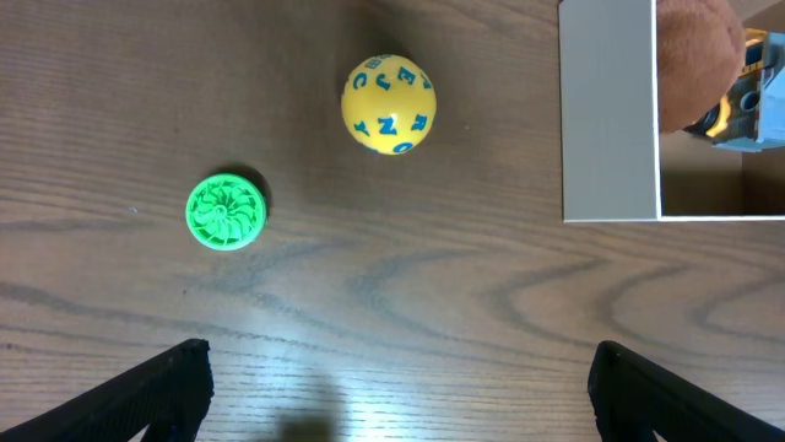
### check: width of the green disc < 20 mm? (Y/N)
N

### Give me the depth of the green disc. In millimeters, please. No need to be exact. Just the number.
266

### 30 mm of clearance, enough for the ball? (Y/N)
N

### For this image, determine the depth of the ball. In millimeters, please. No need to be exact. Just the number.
247

